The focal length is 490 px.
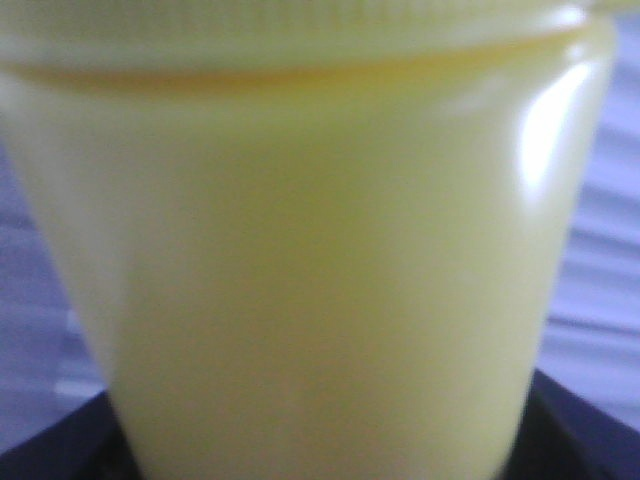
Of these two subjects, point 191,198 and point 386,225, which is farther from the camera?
point 191,198

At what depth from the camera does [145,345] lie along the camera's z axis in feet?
0.258

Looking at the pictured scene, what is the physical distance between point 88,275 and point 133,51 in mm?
56

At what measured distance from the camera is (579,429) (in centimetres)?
6.3

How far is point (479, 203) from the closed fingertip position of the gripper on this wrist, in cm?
5.5

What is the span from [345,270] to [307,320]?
0.012m

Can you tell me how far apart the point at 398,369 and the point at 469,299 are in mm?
16

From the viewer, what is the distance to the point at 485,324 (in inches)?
4.22

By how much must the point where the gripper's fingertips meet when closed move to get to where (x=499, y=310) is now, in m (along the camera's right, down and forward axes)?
(0.046, -0.010, 0.015)

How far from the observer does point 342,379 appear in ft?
0.315

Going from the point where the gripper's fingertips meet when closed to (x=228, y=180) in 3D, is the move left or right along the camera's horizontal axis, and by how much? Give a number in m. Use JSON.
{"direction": "left", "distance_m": 0.021}

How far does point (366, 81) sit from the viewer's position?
0.329 feet

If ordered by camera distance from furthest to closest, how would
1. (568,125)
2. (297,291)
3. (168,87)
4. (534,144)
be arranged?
(568,125) > (534,144) > (297,291) > (168,87)

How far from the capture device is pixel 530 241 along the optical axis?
17.5 cm

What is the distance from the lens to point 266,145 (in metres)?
0.095

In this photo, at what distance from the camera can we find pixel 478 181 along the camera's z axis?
0.124 m

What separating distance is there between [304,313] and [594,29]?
0.183m

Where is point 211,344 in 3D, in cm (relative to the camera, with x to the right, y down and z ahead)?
(-1.8, 2.0, 8.5)

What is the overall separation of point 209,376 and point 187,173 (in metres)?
0.041

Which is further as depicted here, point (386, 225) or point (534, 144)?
point (534, 144)

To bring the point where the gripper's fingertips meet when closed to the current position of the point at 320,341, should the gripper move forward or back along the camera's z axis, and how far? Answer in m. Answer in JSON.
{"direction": "back", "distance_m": 0.026}

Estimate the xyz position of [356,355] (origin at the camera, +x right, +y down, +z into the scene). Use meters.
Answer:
(0.007, 0.024, 0.093)

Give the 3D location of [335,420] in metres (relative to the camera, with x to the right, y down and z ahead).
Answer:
(0.004, 0.037, 0.097)

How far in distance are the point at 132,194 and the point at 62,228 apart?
1.5 centimetres

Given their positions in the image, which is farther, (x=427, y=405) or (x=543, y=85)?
(x=543, y=85)

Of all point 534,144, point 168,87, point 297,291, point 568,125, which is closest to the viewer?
point 168,87

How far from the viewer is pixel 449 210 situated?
0.081m
